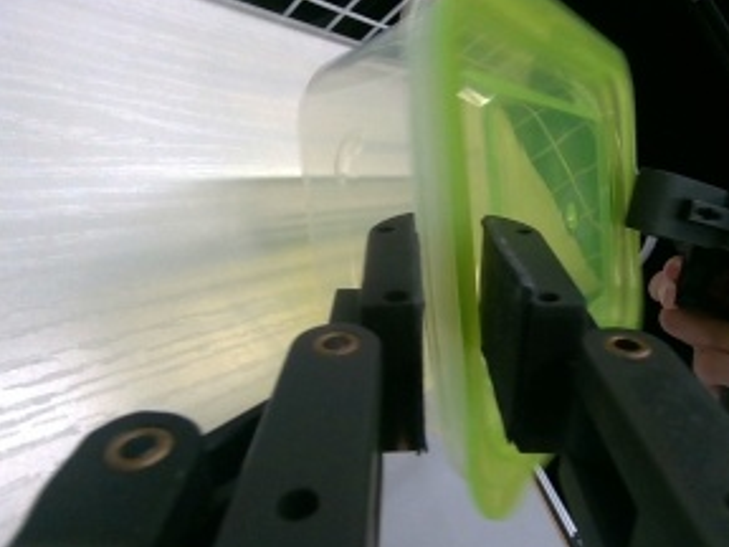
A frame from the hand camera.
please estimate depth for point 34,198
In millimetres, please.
322 millimetres
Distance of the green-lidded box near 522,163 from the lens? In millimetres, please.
198 millimetres
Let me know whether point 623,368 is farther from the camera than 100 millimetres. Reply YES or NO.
NO
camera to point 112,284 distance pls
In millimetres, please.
328 millimetres
